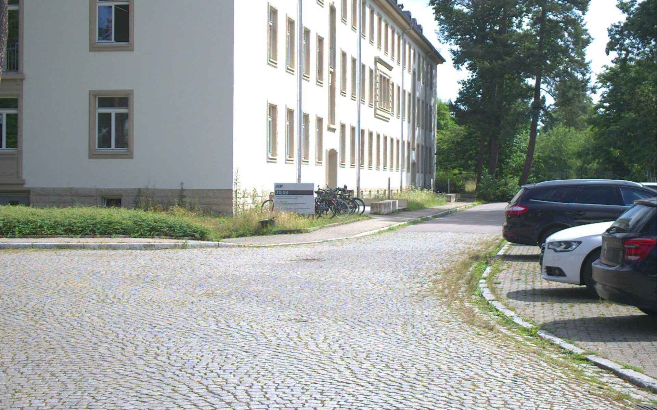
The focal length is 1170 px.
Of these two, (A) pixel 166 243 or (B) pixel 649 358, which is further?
(A) pixel 166 243

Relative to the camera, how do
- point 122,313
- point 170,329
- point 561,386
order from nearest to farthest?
point 561,386
point 170,329
point 122,313

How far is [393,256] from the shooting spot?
75.2 feet

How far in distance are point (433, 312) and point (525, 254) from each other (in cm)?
1062

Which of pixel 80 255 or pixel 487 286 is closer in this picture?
pixel 487 286

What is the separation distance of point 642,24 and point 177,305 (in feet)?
172

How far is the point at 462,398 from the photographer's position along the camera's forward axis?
8.26 meters

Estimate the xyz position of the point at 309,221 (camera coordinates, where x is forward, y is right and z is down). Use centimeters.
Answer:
(3371, -50, 60)

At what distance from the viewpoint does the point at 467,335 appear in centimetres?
1155

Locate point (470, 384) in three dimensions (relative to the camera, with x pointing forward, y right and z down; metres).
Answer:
(8.83, 1.09, 1.38)

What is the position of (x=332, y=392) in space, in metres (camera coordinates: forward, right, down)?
(8.19, 0.04, 1.33)

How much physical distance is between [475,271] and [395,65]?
52.3 m

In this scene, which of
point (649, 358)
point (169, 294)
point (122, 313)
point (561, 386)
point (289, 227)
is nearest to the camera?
point (561, 386)

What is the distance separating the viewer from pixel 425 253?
2403 cm

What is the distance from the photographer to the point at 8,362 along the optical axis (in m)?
9.61

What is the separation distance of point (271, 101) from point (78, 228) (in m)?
14.9

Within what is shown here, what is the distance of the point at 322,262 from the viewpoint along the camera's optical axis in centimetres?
2137

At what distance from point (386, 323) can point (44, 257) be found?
1097 cm

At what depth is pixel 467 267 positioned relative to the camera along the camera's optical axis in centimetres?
1946

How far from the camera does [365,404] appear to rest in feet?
25.7

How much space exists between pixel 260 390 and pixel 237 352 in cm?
181

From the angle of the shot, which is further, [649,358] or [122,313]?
[122,313]

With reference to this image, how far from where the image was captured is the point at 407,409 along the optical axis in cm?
776
